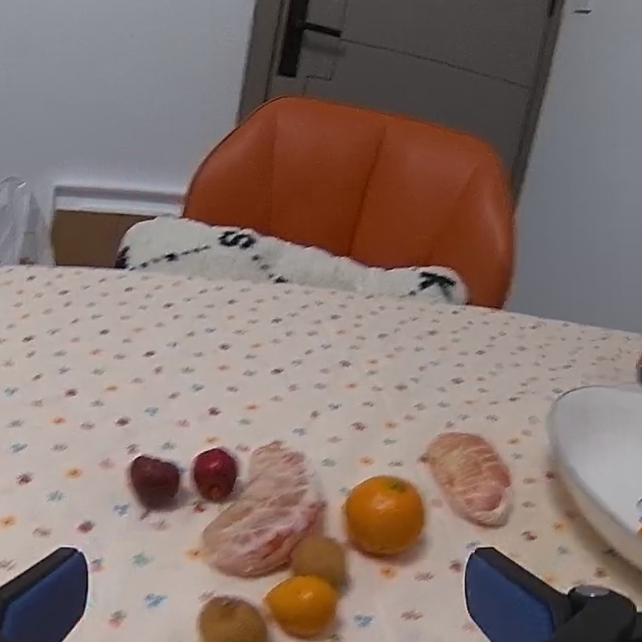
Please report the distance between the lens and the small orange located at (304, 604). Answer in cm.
The distance from the camera to the small orange located at (304, 604) is 23.6 centimeters.
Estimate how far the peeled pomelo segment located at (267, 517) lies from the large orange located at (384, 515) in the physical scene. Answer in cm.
A straight line from the large orange located at (384, 515) to the peeled pomelo segment would be 5.2 centimeters long.
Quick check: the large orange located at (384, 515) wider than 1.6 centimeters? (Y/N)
Y
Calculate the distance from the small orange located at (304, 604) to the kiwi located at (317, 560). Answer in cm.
Going straight from the small orange located at (304, 604) to the kiwi covers 2.4 centimeters.
